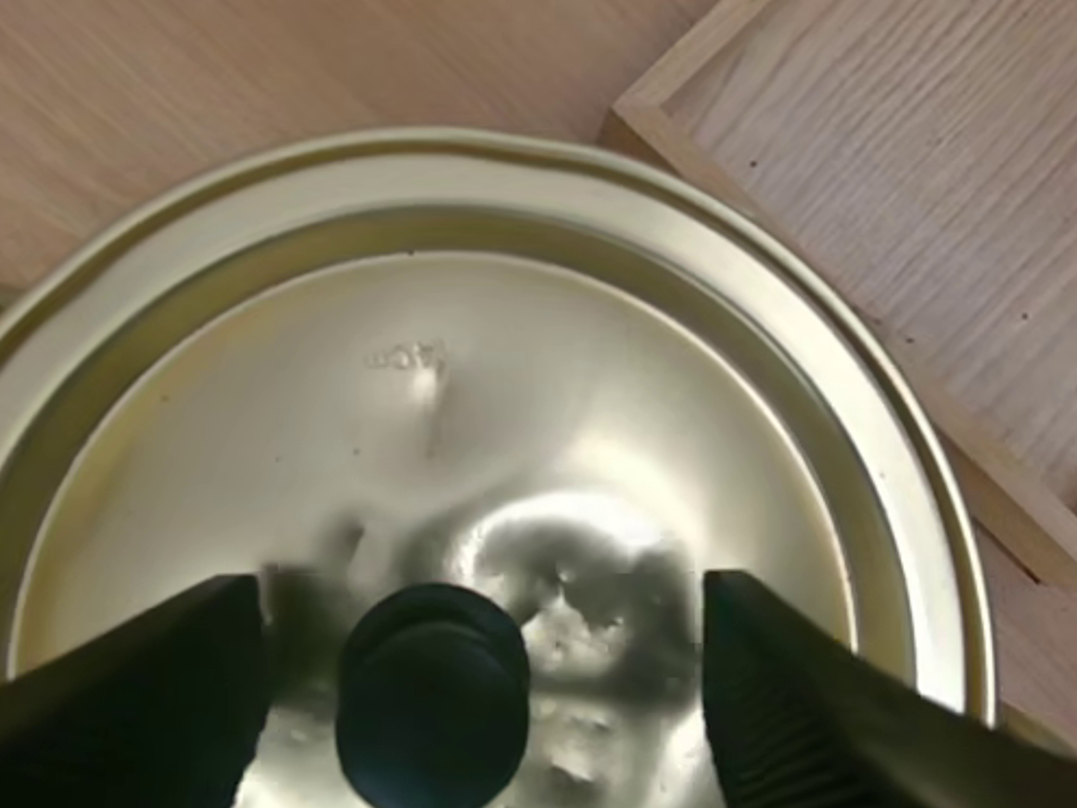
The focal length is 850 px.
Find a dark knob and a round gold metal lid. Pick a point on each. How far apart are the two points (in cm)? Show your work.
Dark knob: pixel (433, 680), depth ≈ 10.1 cm
Round gold metal lid: pixel (361, 368), depth ≈ 13.4 cm
Gap in the image plane ≈ 4.2 cm
Depth gap = 13.4 - 10.1 = 3.3 cm
Straight-line distance = sqrt(gap in the image plane^2 + depth gap^2) = sqrt(4.2^2 + 3.3^2) = 5.3 cm
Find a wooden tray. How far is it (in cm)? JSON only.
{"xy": [973, 90], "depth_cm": 21.5}
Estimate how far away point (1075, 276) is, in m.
0.21
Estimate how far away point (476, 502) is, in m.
0.13
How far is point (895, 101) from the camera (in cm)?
21.3
